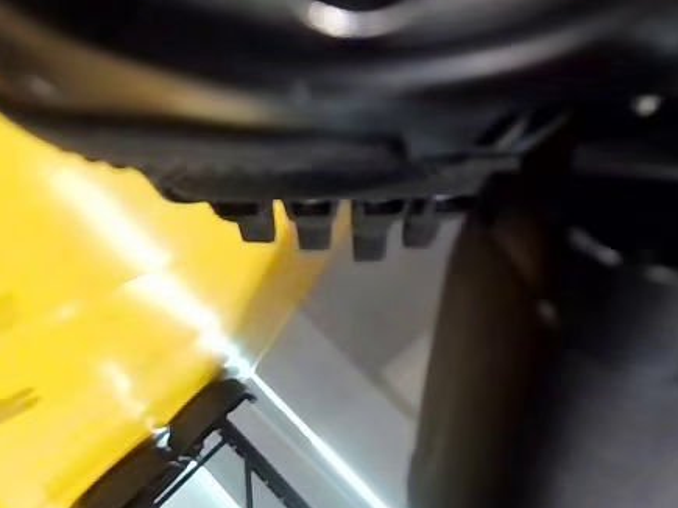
* **the spot at pixel x=507, y=119 observed depth:** 56 millimeters
* **distance the spot at pixel x=451, y=289 to the spot at pixel x=211, y=159:** 37 millimeters
* **real distance the spot at pixel x=667, y=22 to the spot at pixel x=586, y=91:** 9 millimeters
* **the spot at pixel x=474, y=211 z-depth:** 62 millimeters
* **depth at the spot at pixel x=667, y=22:** 50 millimeters
